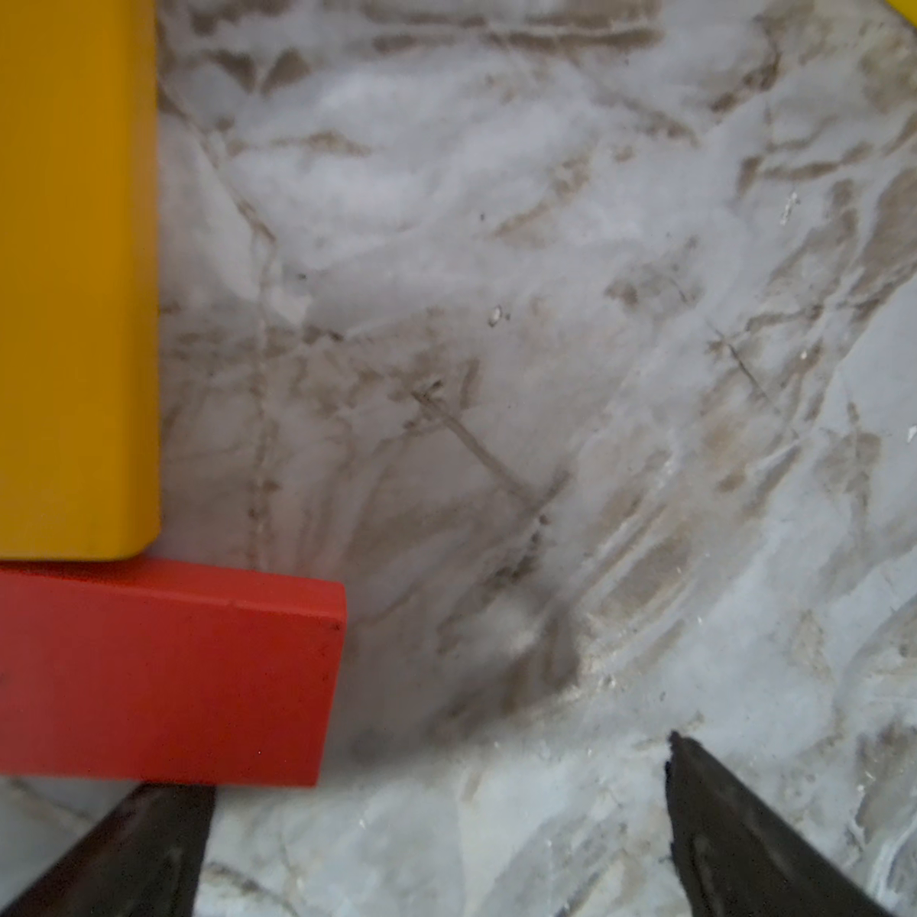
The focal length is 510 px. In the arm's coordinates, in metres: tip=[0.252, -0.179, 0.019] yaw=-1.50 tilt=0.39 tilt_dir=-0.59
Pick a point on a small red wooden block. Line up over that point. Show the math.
Small red wooden block: at (131, 670)
Where the gripper would land: (421, 727)
Error right in the image ≈ -0.048 m
Error up in the image ≈ 0.025 m
Image right, in the arm's axes = (cos(yaw), sin(yaw)) = (cos(-1.50), sin(-1.50)) = (0.071, -0.997)
Image up, in the arm's axes = (-sin(yaw), cos(yaw)) = (0.997, 0.071)
Move = error right * image right + error up * image up = -0.048 * (0.071, -0.997) + 0.025 * (0.997, 0.071) = (0.022, 0.050) m
Target = tip + move = (0.252, -0.179) + (0.022, 0.050) = (0.274, -0.129) m
Distance to move = sqrt(0.022^2 + 0.050^2) = 0.055 m
Lined up already (within 0.02 m)? 0.055 >= 0.02, so no
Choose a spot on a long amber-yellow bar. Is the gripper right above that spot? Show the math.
Long amber-yellow bar: at (4, 93)
Where the gripper would land: (421, 727)
Error right in the image ≈ -0.056 m
Error up in the image ≈ 0.099 m
Image right, in the arm's axes = (cos(yaw), sin(yaw)) = (cos(-1.50), sin(-1.50)) = (0.071, -0.997)
Image up, in the arm's axes = (-sin(yaw), cos(yaw)) = (0.997, 0.071)
Move = error right * image right + error up * image up = -0.056 * (0.071, -0.997) + 0.099 * (0.997, 0.071) = (0.095, 0.063) m
Target = tip + move = (0.252, -0.179) + (0.095, 0.063) = (0.347, -0.116) m
Distance to move = sqrt(0.095^2 + 0.063^2) = 0.114 m
Lined up (within 0.02 m)? 0.114 >= 0.02, so no
